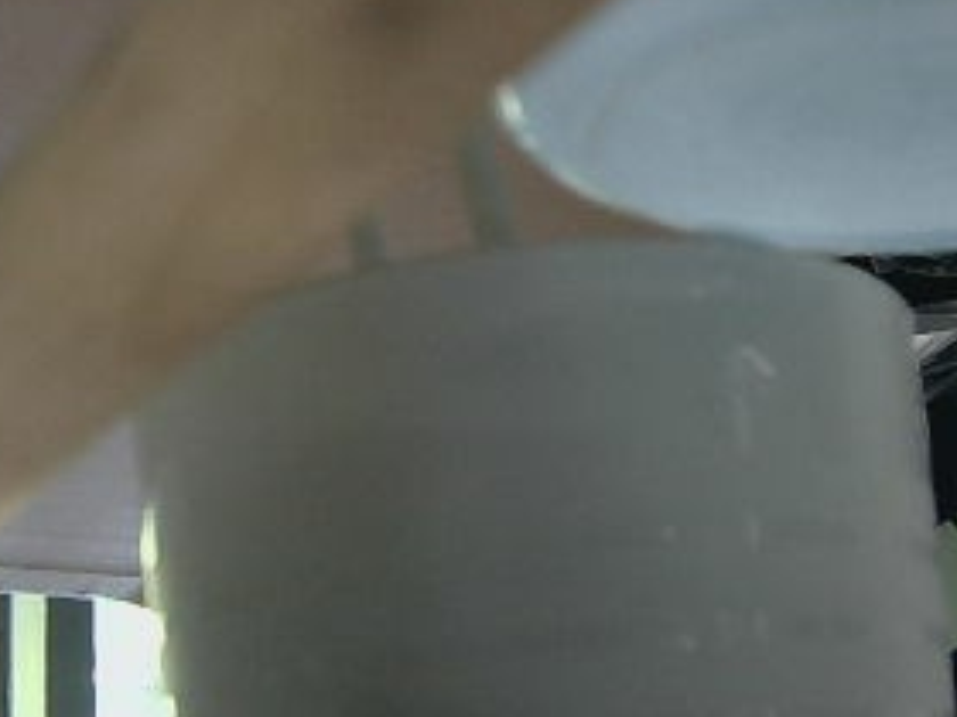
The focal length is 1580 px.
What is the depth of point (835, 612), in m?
0.110
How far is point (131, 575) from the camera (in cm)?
65.4
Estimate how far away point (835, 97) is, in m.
0.099
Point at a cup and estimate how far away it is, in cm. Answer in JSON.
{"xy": [545, 541], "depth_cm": 10.3}
